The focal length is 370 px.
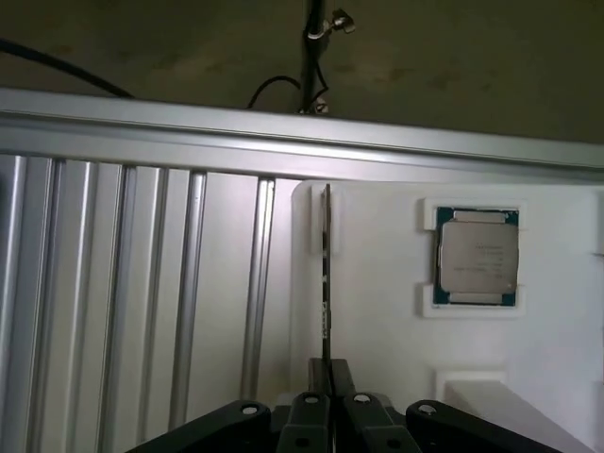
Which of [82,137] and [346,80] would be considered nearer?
[82,137]

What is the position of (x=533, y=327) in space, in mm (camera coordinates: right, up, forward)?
(134, -55, 212)

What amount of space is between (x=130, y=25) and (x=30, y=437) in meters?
1.187

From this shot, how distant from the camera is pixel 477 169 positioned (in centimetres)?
22.2

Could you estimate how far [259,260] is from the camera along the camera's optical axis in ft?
0.712

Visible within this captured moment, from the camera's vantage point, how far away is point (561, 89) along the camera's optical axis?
112.3 centimetres

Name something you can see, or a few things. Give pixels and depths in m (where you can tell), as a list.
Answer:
- edge-on ram [326,274]
- processor chip [477,258]: 0.199 m

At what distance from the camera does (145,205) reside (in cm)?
21.6

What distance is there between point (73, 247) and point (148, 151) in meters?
0.071

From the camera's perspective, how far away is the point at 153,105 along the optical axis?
0.713ft

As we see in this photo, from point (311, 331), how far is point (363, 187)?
8.7 centimetres

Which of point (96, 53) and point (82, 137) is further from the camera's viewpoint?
point (96, 53)

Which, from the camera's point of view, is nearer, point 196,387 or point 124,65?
point 196,387

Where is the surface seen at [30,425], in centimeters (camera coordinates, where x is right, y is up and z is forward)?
(-15.3, -11.0, 20.8)

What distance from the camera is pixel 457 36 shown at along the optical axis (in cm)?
112.1

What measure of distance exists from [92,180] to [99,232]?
0.031 metres

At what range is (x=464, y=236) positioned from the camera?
7.86 inches

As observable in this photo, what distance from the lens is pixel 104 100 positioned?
21.6 centimetres
